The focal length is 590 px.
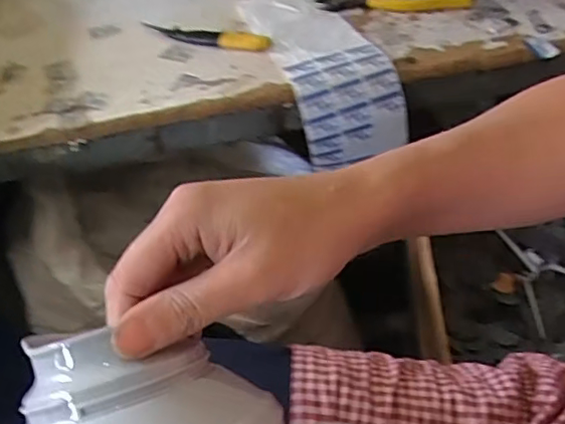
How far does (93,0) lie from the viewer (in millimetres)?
799

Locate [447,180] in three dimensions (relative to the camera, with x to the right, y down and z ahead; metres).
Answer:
(0.081, -0.015, 0.296)

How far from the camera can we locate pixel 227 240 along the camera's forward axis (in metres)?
0.249

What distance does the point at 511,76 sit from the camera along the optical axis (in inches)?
25.44

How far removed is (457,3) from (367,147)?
0.213 m

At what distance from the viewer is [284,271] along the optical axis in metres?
0.248

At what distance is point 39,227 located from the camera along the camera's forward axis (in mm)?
661

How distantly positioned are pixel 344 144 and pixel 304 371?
27.8cm

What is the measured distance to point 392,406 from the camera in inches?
17.30

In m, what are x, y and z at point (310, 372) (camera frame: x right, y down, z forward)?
(0.021, 0.122, 0.448)

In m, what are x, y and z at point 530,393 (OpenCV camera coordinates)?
(0.192, 0.141, 0.466)

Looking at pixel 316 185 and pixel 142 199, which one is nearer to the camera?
pixel 316 185

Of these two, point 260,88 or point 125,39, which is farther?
point 125,39

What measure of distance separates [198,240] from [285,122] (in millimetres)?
390

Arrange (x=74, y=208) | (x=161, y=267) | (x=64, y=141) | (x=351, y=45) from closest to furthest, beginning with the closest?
(x=161, y=267)
(x=64, y=141)
(x=351, y=45)
(x=74, y=208)

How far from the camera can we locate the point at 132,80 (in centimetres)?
63.0

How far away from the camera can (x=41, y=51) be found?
27.15 inches

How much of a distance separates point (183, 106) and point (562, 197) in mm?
374

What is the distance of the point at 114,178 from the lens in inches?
30.32

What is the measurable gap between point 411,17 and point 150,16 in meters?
0.318

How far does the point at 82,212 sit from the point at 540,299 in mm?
596

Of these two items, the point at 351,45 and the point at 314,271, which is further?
the point at 351,45

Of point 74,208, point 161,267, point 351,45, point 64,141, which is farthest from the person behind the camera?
point 74,208
